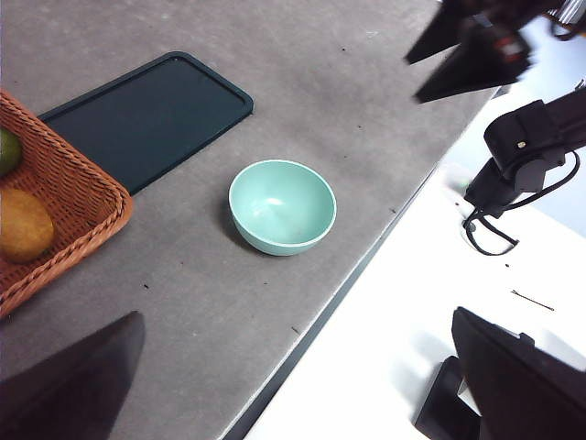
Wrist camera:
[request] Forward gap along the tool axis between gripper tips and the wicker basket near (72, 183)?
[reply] 12.2 inches.
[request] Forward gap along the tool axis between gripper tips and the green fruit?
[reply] 12.5 inches.
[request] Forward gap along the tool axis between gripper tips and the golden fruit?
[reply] 9.7 inches.
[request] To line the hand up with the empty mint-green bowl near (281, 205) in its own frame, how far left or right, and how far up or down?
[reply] Left by 0.9 inches, then down by 3.7 inches.
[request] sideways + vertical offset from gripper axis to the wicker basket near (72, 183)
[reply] Left by 9.2 inches, then down by 1.7 inches.
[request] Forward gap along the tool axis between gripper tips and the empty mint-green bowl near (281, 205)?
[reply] 15.2 inches.
